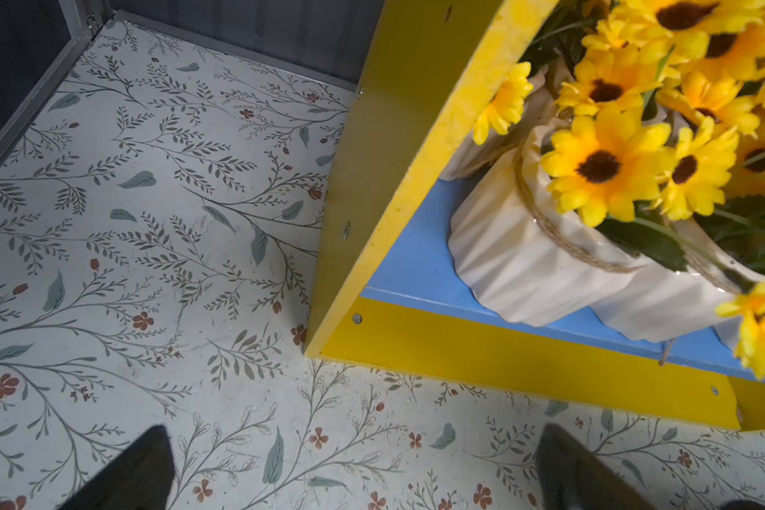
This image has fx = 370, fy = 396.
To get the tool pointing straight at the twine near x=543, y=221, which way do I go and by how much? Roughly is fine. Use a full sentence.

9 cm to the right and 1 cm up should do it.

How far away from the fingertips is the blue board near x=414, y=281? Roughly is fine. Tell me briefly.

13 cm in a straight line.

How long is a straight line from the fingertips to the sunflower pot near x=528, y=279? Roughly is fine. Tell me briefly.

I'd put it at 14 cm.

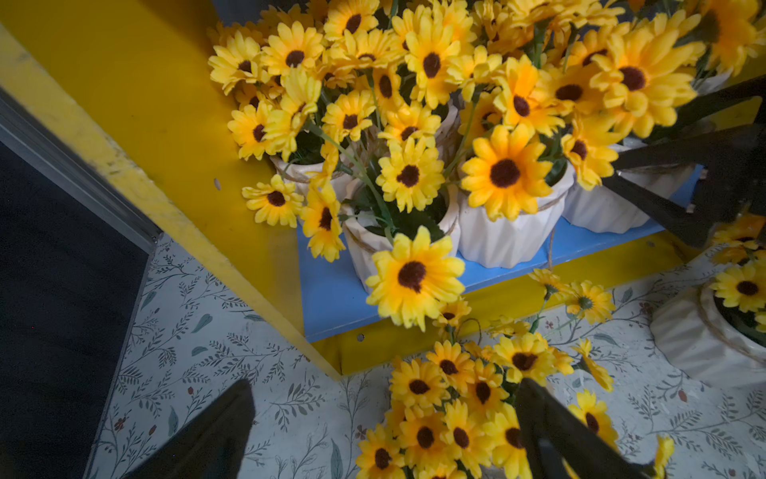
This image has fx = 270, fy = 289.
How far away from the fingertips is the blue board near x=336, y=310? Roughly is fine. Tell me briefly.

14 cm in a straight line.

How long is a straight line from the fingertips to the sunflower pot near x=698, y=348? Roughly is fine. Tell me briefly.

I'd put it at 37 cm.

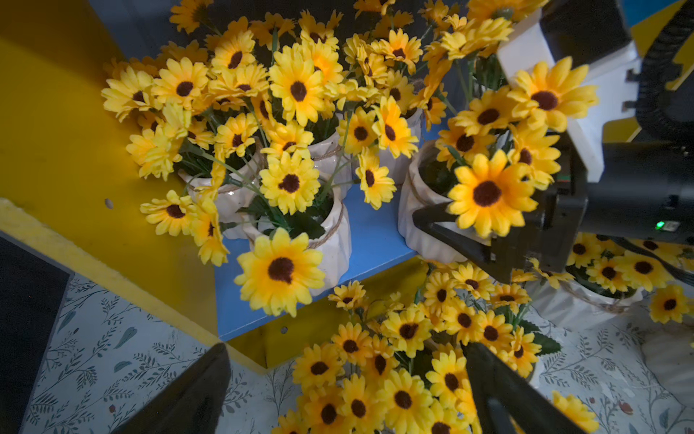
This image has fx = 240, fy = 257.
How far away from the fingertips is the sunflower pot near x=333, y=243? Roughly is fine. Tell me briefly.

10 cm in a straight line.

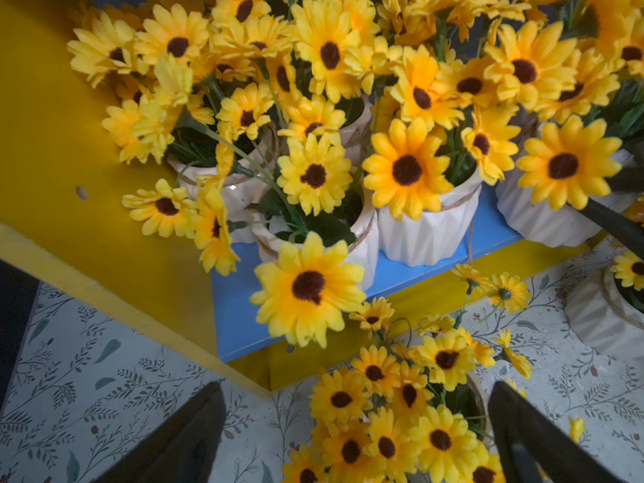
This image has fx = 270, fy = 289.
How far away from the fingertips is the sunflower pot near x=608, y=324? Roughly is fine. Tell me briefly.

34 cm in a straight line.

